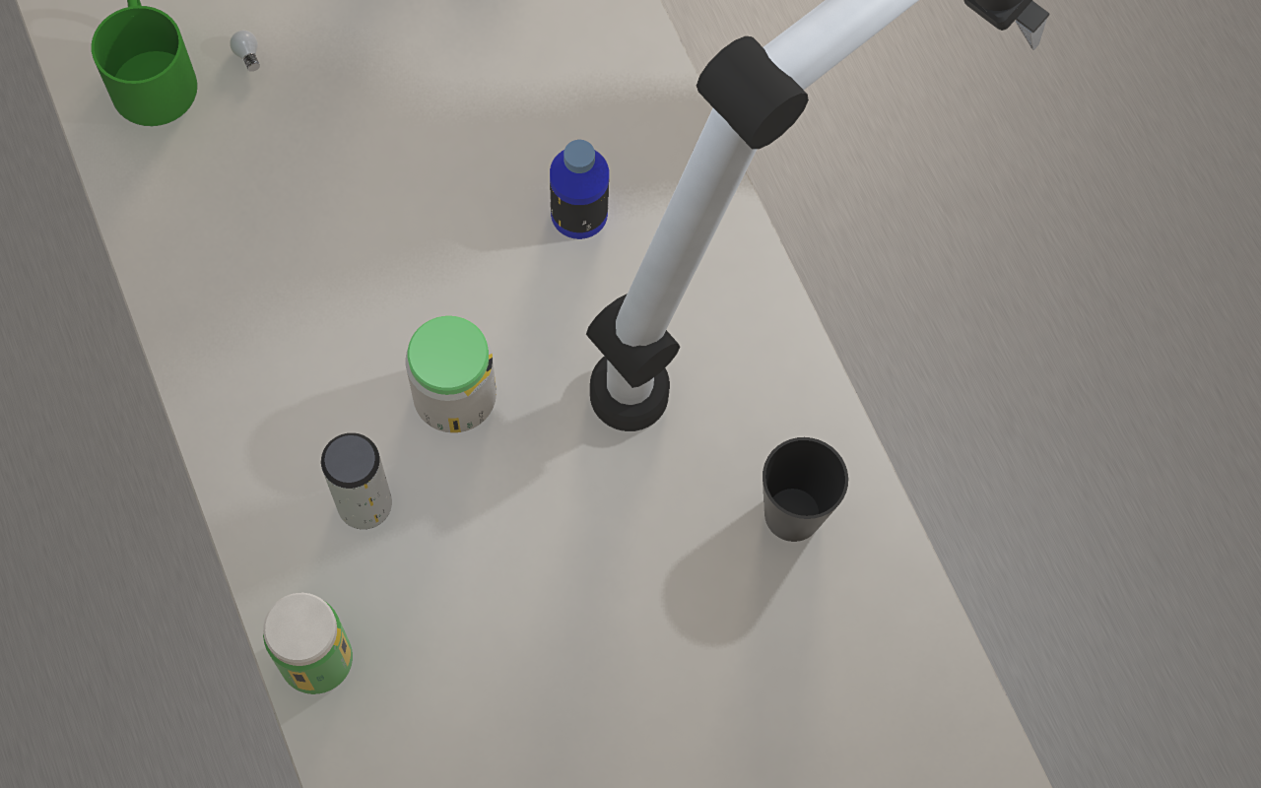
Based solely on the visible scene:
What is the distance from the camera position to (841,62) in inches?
122.80

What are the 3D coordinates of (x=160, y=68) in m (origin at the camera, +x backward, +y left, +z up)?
(-2.043, 0.493, 0.341)

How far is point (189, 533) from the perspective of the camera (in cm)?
281.1

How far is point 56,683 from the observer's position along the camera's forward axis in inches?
107.39

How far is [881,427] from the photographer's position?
9.502 feet

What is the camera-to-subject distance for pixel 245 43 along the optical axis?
203.1 centimetres

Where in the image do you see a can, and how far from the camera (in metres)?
(357, 481), 1.749 metres

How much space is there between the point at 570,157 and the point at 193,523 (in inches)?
46.34

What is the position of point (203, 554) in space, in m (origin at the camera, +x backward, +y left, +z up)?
(-2.800, 0.613, -0.230)

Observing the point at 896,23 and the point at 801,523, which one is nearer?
the point at 801,523

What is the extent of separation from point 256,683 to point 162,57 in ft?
3.361

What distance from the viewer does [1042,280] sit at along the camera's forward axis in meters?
2.990

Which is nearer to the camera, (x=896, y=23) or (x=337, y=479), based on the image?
(x=337, y=479)

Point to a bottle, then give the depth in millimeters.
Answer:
(579, 190), 1898 millimeters

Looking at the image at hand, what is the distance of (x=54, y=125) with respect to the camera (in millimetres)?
3042

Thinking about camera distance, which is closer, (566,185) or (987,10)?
(987,10)

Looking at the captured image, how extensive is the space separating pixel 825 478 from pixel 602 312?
0.879ft

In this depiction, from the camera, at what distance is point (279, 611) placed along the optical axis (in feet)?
5.628

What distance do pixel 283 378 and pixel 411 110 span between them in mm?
323
